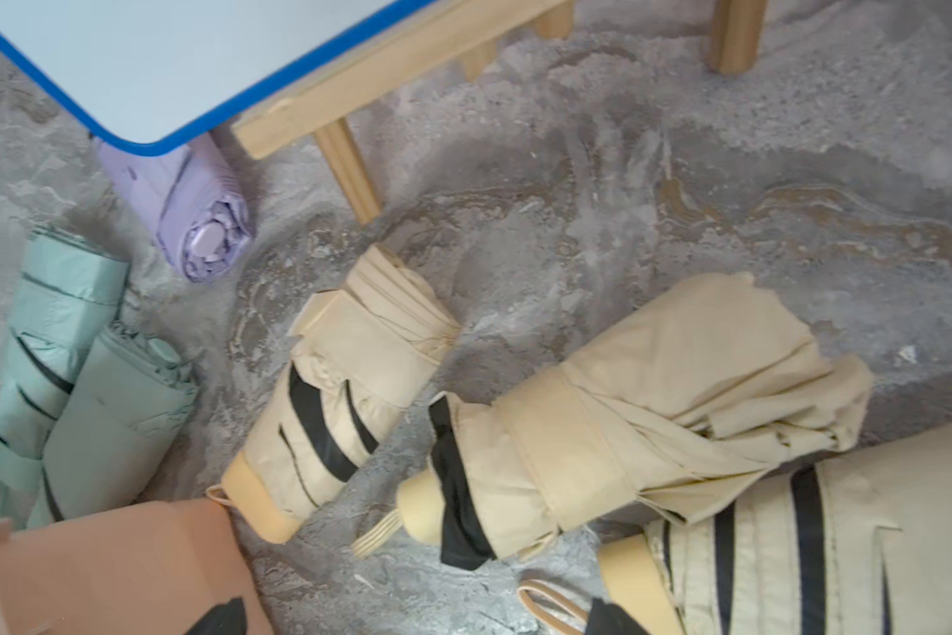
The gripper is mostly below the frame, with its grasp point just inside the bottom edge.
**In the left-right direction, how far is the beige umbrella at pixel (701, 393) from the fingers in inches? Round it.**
4 inches to the right

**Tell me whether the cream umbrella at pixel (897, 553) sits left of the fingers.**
no

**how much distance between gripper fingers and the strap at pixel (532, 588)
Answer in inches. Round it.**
6 inches

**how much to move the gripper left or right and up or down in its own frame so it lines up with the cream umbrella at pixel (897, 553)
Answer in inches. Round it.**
6 inches to the right, 1 inch down

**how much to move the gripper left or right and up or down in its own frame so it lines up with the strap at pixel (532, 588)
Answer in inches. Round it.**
2 inches to the right, then 4 inches down

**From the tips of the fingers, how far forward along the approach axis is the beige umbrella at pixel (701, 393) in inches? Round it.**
3 inches

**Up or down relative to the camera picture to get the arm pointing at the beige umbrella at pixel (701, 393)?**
up

